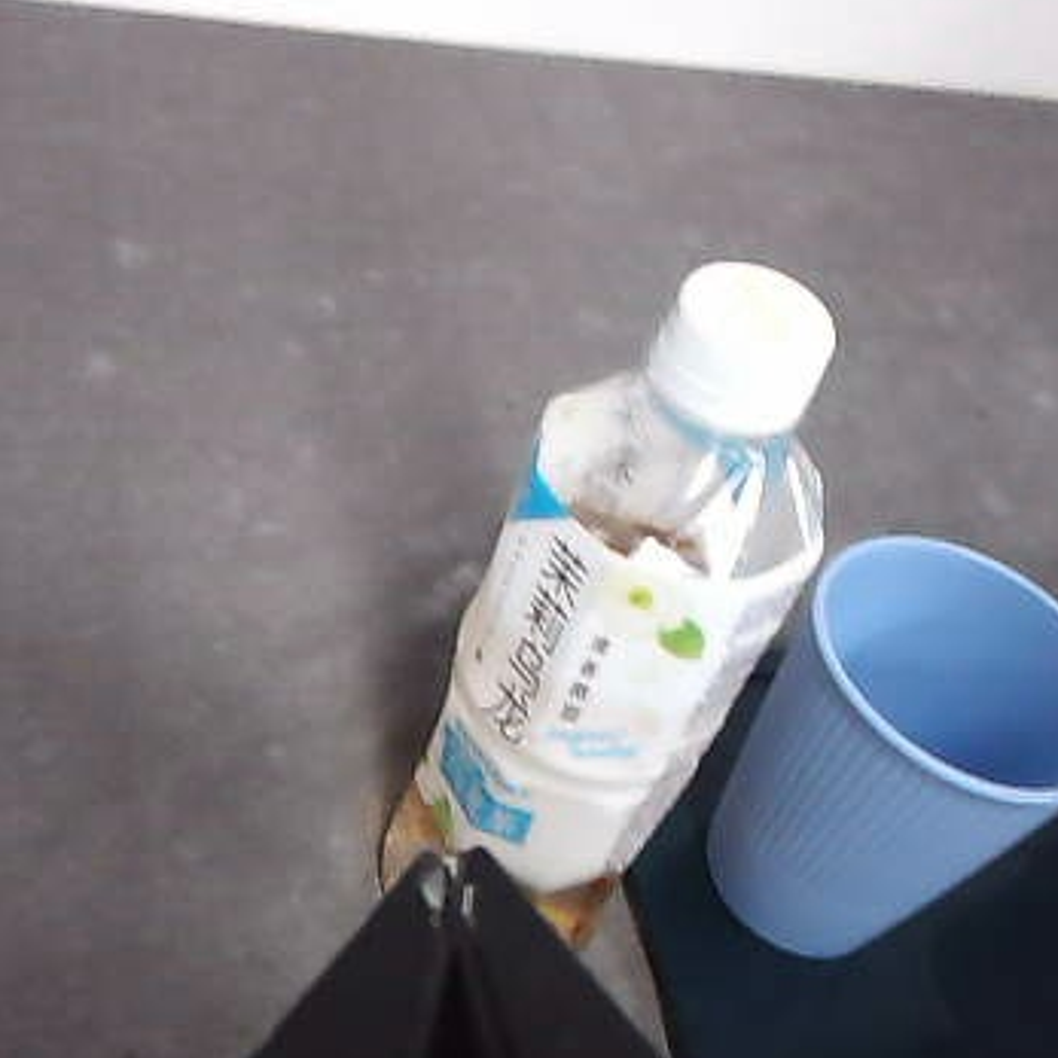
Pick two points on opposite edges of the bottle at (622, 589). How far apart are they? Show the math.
Real span ~ 5.9 cm
Opposite edges: (497, 540), (763, 646)
Span in the image = sqrt((763 - 497)**2 + (646 - 540)**2) = 286 px
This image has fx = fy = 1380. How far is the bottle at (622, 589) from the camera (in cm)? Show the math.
Distance = focal length * real span / span in the image = 1380 * 5.9 / 286 = 28.5 cm
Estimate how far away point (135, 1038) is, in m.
0.347
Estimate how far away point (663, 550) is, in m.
0.262
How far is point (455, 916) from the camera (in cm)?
10.6
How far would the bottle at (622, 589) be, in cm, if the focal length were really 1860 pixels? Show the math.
Distance = focal length * real span / span in the image = 1860 * 5.9 / 286 = 38.4 cm
